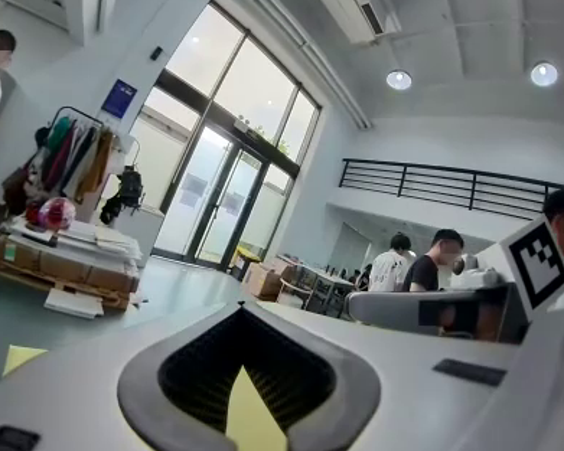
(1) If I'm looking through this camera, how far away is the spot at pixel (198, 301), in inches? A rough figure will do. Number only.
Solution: 97
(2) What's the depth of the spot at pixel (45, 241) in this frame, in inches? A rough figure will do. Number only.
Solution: 42
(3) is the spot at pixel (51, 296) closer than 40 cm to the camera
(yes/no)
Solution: no
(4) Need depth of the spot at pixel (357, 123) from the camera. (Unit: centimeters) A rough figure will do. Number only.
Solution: 564
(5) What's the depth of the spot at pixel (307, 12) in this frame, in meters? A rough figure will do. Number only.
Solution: 3.17
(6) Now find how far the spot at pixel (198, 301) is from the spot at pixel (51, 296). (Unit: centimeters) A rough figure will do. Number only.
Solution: 162
